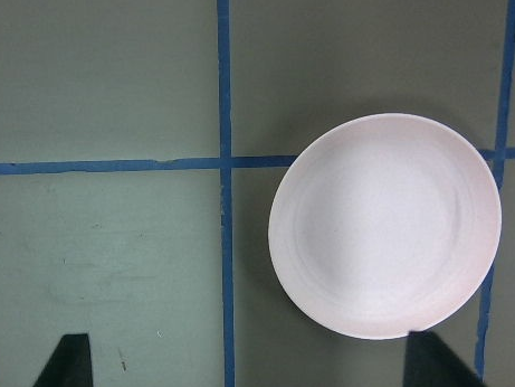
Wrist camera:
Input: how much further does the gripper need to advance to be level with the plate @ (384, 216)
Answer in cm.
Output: 31.3 cm
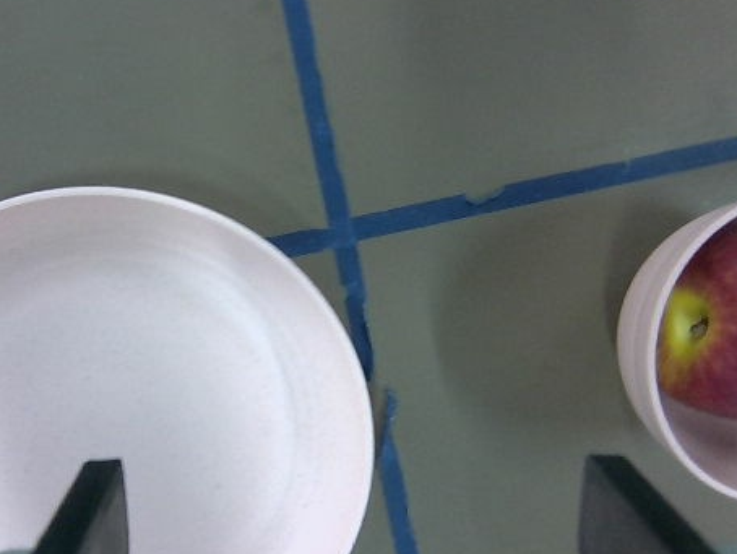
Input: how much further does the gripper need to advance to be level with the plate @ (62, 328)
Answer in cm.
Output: 13.4 cm
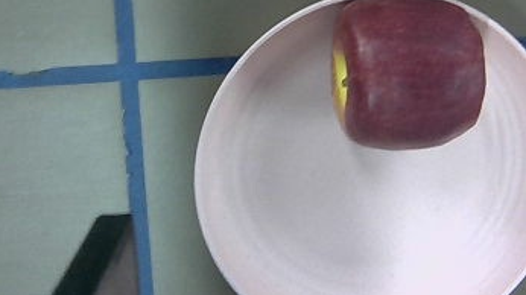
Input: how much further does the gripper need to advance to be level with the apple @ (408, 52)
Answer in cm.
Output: 16.8 cm
